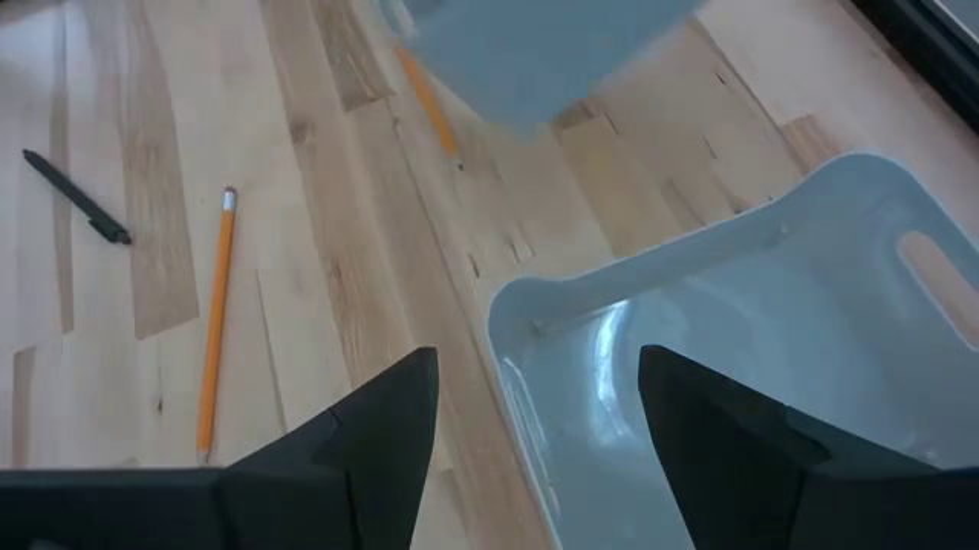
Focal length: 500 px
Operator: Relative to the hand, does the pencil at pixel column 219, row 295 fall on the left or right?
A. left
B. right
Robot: A.
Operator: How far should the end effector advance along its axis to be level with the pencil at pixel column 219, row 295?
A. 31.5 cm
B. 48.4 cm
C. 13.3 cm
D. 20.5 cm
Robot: D.
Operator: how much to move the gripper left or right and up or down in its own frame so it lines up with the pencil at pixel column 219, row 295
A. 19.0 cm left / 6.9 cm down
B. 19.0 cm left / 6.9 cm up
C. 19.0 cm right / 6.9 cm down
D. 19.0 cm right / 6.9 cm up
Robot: A.
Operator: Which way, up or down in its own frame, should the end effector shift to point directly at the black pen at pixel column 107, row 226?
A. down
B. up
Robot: A.
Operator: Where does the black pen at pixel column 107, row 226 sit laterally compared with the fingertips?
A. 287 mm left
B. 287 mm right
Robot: A.
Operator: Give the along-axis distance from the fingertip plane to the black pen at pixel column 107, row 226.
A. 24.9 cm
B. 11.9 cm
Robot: A.
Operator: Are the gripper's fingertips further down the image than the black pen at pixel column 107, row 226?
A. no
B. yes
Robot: B.
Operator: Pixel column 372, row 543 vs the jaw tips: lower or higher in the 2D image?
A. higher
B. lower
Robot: B.
